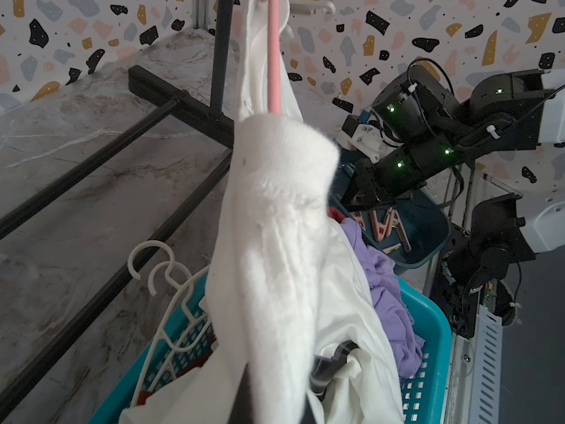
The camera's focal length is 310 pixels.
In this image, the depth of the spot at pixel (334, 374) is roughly 25.5 centimetres.
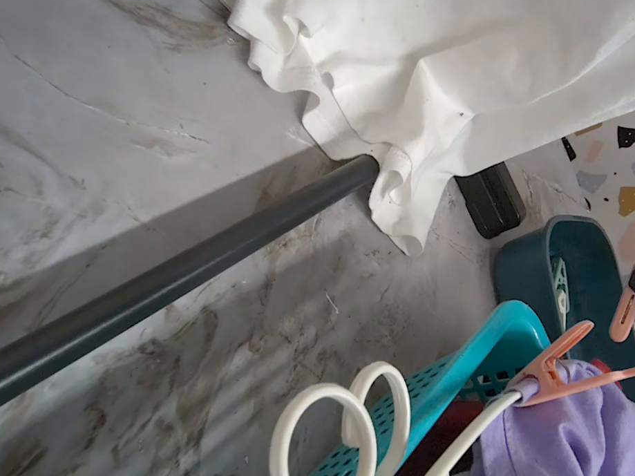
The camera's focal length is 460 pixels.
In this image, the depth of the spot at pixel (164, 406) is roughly 24.6 centimetres.
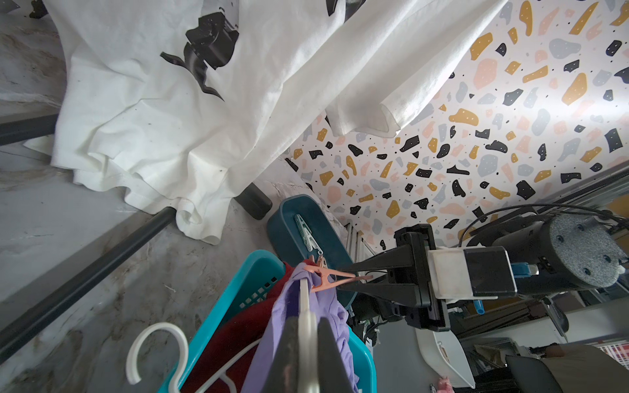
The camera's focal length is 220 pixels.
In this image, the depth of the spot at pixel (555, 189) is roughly 63.3 centimetres.
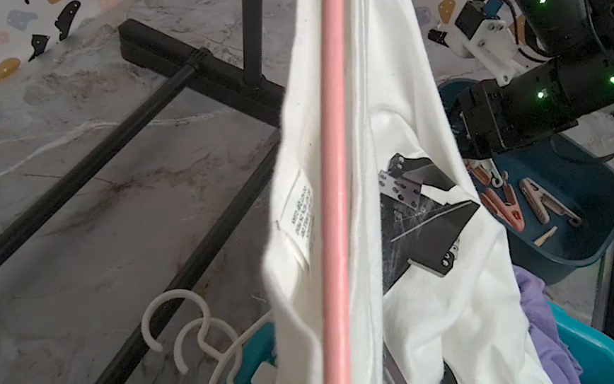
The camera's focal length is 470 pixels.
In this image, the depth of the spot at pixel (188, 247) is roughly 49.1 centimetres.
